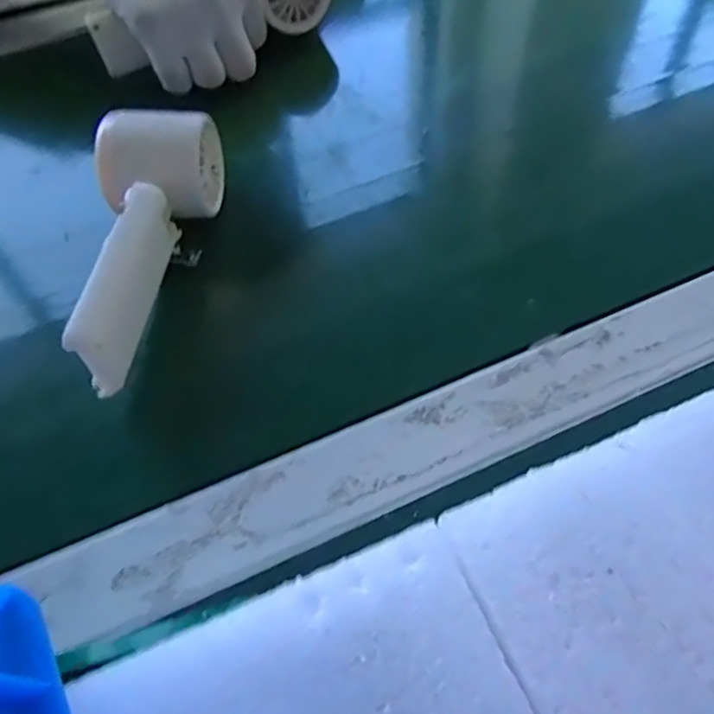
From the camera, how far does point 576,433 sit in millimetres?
265

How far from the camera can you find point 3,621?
19.0cm

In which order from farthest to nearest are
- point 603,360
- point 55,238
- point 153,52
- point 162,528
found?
1. point 55,238
2. point 153,52
3. point 603,360
4. point 162,528

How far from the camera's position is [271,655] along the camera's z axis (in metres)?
0.193

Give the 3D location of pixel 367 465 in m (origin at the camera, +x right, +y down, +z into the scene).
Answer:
(0.005, 0.046, 0.259)

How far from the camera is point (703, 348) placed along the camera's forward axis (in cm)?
28.5

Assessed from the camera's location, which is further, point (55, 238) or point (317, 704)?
point (55, 238)

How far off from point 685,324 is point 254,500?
21.7cm

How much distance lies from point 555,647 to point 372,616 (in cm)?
5.7

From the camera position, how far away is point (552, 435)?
0.264 m

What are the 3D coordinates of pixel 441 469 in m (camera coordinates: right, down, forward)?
(0.036, 0.048, 0.258)

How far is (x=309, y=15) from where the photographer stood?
436 mm

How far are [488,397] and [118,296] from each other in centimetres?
17.2

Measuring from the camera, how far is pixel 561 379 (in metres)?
0.279

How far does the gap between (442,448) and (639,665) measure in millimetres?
107

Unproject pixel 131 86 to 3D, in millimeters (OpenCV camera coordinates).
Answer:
(-189, -228, 511)

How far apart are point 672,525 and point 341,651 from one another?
119 millimetres

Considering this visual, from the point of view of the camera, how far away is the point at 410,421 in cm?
27.1

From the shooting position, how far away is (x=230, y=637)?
0.645 ft

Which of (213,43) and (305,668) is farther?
(213,43)

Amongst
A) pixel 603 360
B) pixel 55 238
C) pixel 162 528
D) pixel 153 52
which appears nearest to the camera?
pixel 162 528

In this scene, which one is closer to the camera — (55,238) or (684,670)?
(684,670)
